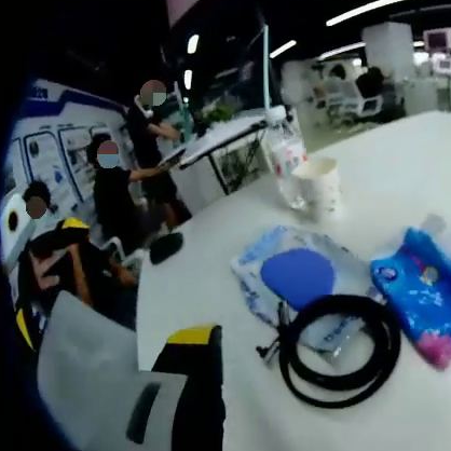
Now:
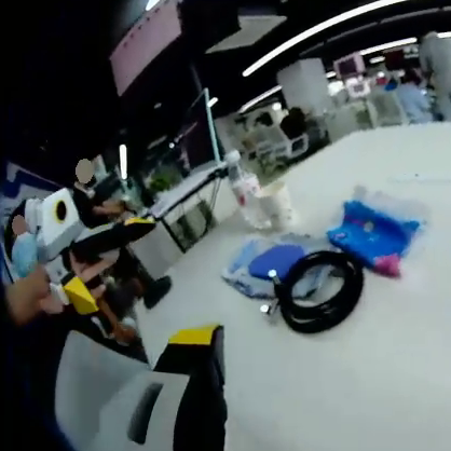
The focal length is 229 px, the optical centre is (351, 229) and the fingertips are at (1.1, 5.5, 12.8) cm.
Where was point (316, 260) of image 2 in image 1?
[342, 306]
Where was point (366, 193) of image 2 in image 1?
[442, 230]
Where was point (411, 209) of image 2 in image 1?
out of view
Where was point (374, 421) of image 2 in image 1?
out of view
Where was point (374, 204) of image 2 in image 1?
[448, 247]
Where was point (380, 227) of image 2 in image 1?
[445, 282]
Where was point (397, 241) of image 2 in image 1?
out of view
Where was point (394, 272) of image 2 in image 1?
[444, 363]
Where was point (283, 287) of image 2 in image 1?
[289, 329]
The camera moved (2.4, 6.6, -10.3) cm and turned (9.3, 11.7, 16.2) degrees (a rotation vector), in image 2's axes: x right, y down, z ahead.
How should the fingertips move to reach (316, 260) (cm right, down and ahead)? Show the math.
Match in image 1: (342, 306)
Lens distortion: small
With the camera's turn undone = (342, 306) rotated by (-9.3, -11.7, -16.2) degrees = (322, 358)
Disparity in y = 358 − 260 = 98 px
Pixels from centre = 358 − 229 = 129 px
Depth = (focal length × move down − pixels from centre × move ahead) ÷ disparity = (229 × 6.6 − 129 × (-10.3)) ÷ 98 = (1511.4 − (-1328.7)) ÷ 98 = 2840.1 ÷ 98 = 29.0 cm
Right of the camera = (x − centre x) × depth ÷ focal length = (316 − 351) × 29.0 ÷ 229 = -4.4 cm
Down from the camera = (y − centre y) × depth ÷ focal length = (260 − 229) × 29.0 ÷ 229 = 3.9 cm
Offset = (right, down, depth) − fingertips = (-4.4, 3.9, 29.0) − (1.1, 5.5, 12.8) = (-5.5, -1.6, 16.2) cm
Between the fingers? no
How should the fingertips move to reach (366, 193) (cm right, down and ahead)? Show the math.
Match in image 1: (442, 230)
Lens distortion: small
With the camera's turn undone = (442, 230) rotated by (-9.3, -11.7, -16.2) degrees = (394, 248)
Disparity in y = 248 − 193 = 55 px
Pixels from centre = 248 − 229 = 19 px
Depth = (focal length × move down − pixels from centre × move ahead) ÷ disparity = (229 × 6.6 − 19 × (-10.3)) ÷ 55 = (1511.4 − (-195.7)) ÷ 55 = 1707.1 ÷ 55 = 31.0 cm
Right of the camera = (x − centre x) × depth ÷ focal length = (366 − 351) × 31.0 ÷ 229 = 2.0 cm
Down from the camera = (y − centre y) × depth ÷ focal length = (193 − 229) × 31.0 ÷ 229 = -4.9 cm
Offset = (right, down, depth) − fingertips = (2.0, -4.9, 31.0) − (1.1, 5.5, 12.8) = (0.9, -10.4, 18.2) cm
Between the fingers? no
